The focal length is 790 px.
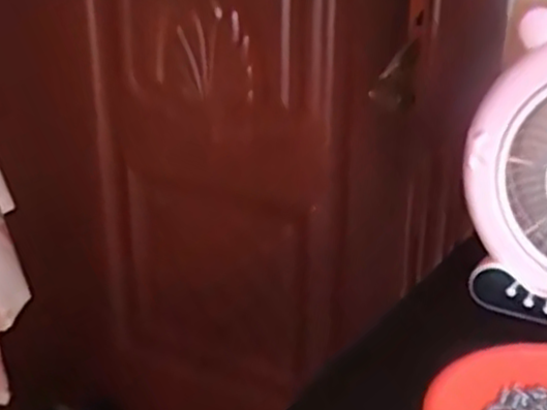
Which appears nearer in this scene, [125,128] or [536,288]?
[536,288]

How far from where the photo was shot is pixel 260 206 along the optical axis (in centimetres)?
136.6

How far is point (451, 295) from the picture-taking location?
72.7 centimetres

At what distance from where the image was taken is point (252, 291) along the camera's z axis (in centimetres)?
150.6

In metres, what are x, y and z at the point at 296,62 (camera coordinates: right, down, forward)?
(0.034, -0.211, 1.167)

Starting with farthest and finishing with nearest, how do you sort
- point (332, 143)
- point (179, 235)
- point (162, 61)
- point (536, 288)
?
1. point (179, 235)
2. point (162, 61)
3. point (332, 143)
4. point (536, 288)

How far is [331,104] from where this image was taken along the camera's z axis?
1160 millimetres

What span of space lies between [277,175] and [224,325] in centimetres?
39.8

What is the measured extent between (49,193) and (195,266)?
0.301m

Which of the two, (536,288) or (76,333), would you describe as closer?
(536,288)

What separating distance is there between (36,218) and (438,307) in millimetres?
947

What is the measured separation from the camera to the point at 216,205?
1.419m

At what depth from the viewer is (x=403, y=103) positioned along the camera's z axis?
0.953 m

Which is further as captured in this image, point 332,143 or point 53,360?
point 53,360

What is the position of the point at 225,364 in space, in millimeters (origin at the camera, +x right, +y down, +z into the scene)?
(-93, 314, 1566)

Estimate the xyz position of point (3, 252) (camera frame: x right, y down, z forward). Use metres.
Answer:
(-0.447, 0.079, 1.340)

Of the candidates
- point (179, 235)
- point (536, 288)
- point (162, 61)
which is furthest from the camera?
point (179, 235)

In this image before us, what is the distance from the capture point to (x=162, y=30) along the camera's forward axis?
1.304 meters

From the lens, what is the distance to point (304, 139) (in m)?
1.221

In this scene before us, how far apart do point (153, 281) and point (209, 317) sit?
130 millimetres

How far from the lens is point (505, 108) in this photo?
643mm

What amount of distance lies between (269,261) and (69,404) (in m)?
0.540

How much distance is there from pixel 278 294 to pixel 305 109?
0.424 meters
